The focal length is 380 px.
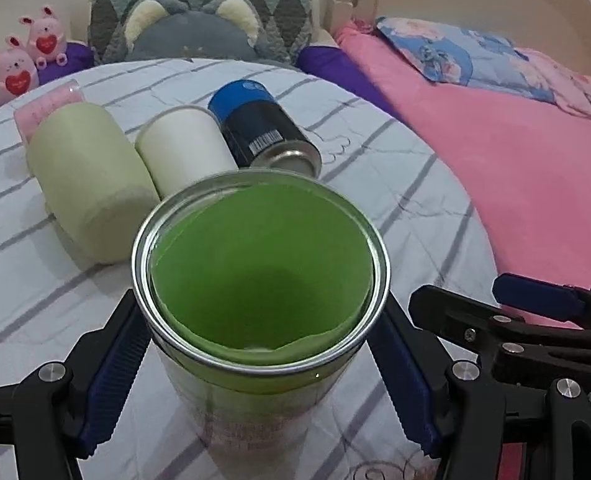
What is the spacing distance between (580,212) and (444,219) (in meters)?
0.582

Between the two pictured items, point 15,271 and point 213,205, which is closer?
point 213,205

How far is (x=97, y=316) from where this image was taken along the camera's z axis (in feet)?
0.675

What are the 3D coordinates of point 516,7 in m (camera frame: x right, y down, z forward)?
(0.959, -0.916, 1.186)

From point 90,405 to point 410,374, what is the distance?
0.234 feet

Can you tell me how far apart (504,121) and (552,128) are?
0.719 feet

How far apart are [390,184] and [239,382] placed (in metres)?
0.287

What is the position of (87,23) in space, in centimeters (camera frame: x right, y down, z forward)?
(-58.3, -60.7, 84.3)

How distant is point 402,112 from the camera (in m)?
0.819

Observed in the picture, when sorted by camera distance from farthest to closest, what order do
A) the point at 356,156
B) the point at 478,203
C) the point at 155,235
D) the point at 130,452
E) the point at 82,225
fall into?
the point at 478,203
the point at 356,156
the point at 82,225
the point at 130,452
the point at 155,235

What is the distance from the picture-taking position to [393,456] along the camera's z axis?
18.0 centimetres

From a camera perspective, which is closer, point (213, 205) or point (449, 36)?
point (213, 205)

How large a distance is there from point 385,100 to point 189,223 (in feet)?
2.838

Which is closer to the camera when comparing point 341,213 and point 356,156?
point 341,213

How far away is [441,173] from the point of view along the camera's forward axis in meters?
0.370

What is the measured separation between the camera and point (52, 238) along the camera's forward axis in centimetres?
23.7

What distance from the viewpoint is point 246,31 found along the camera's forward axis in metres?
0.893

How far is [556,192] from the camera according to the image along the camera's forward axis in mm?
683

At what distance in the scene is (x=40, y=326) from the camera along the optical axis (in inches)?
7.48

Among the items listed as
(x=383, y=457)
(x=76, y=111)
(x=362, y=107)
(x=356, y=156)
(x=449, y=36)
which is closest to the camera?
(x=383, y=457)

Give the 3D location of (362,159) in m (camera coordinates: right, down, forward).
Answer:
(0.066, -0.077, 0.366)

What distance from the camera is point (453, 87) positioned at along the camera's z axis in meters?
0.953

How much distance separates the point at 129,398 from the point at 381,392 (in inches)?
5.41
